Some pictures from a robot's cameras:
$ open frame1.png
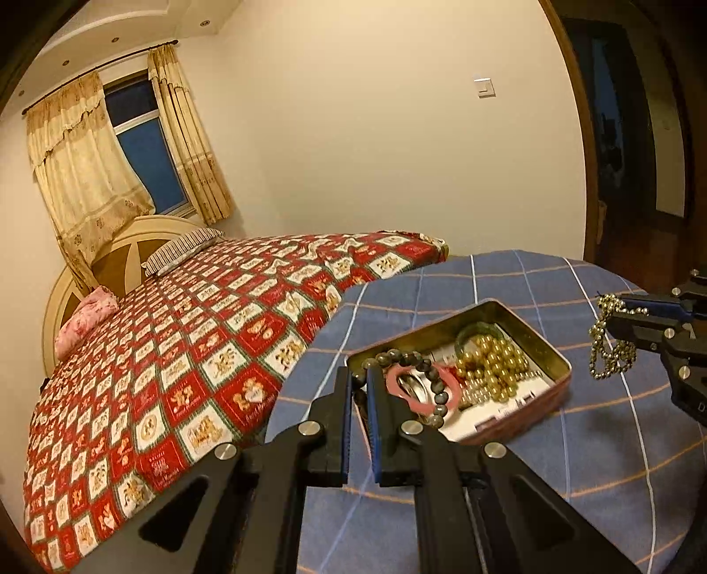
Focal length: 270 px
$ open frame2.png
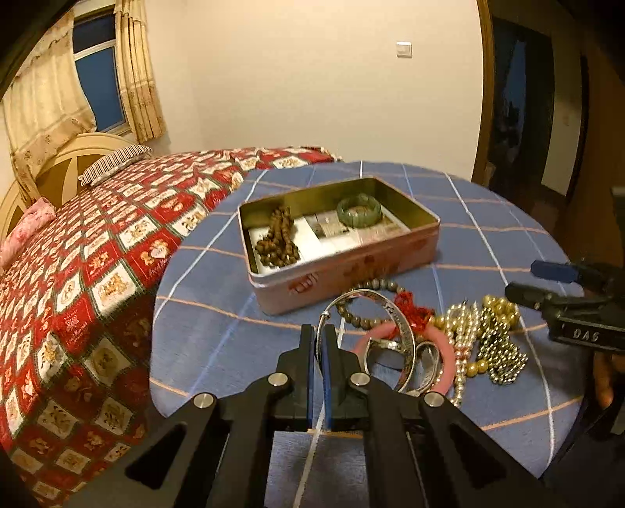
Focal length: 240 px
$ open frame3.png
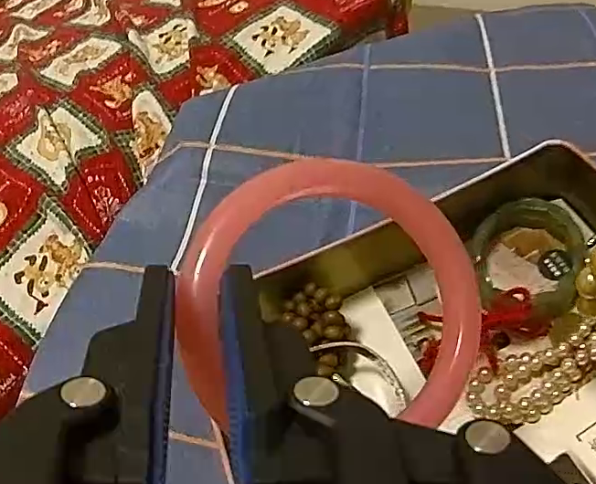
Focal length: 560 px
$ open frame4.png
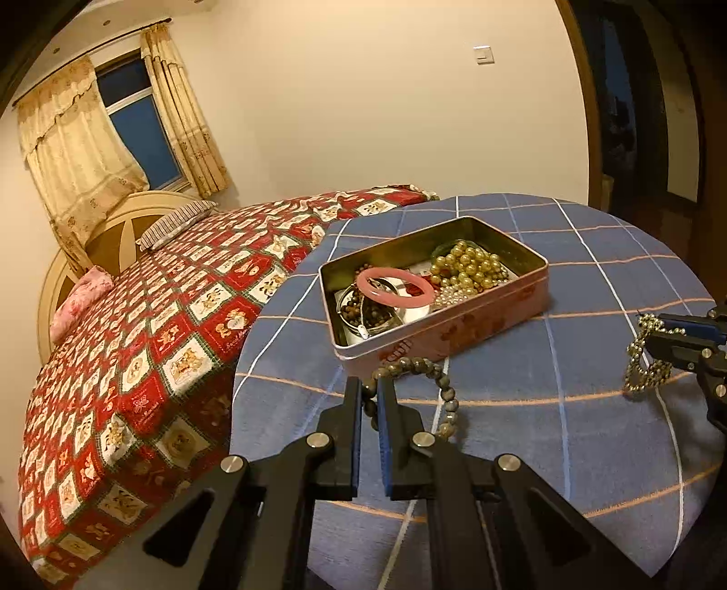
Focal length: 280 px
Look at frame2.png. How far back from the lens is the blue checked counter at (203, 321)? around 0.7 feet
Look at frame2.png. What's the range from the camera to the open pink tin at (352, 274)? around 0.7 feet
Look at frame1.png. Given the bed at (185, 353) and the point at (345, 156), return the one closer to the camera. the bed at (185, 353)
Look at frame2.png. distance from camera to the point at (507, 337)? around 0.5 feet
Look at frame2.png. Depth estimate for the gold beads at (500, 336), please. around 0.5 feet
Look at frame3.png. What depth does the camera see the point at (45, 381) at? around 0.9 feet
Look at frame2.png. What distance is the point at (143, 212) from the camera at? around 1.4 feet
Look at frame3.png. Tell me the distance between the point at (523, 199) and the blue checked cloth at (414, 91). around 0.4 feet
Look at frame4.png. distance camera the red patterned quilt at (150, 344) around 1.3 feet
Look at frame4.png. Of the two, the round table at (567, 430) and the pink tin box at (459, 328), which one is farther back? the pink tin box
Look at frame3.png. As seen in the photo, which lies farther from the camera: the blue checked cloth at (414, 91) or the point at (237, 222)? the blue checked cloth at (414, 91)
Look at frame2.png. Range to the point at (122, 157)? around 4.0 feet
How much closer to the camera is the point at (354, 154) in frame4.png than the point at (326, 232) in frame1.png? 1.8 feet
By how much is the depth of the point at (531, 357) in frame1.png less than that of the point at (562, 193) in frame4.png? 2.5 feet
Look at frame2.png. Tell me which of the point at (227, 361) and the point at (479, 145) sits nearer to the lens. the point at (227, 361)
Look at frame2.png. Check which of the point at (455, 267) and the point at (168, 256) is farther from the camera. the point at (168, 256)
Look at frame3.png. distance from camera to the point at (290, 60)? around 1.5 feet
